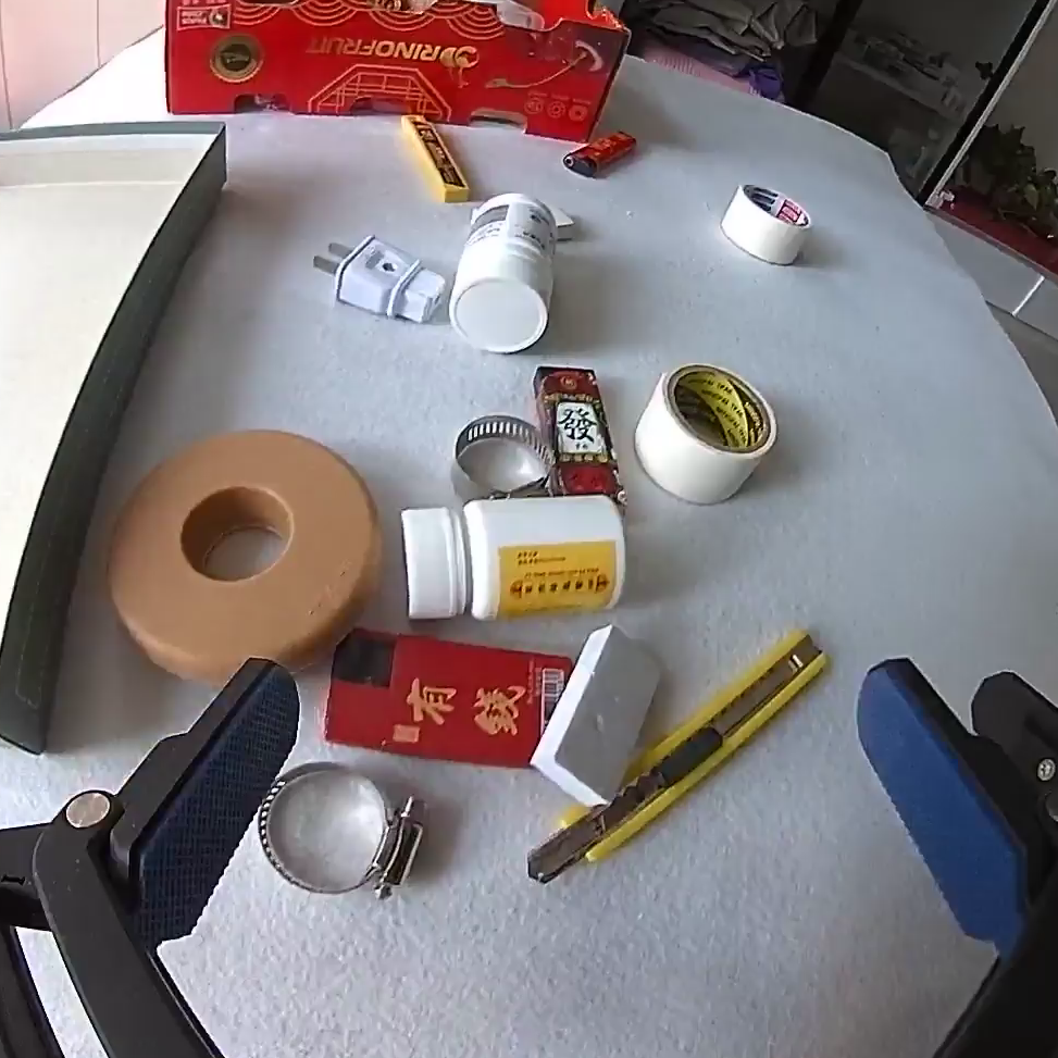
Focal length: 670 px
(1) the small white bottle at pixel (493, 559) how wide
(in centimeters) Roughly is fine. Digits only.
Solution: 4
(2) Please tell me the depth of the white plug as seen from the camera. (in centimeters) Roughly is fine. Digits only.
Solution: 30
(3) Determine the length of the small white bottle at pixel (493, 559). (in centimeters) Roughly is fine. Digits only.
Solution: 7
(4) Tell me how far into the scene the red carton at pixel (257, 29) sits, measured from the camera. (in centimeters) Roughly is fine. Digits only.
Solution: 35
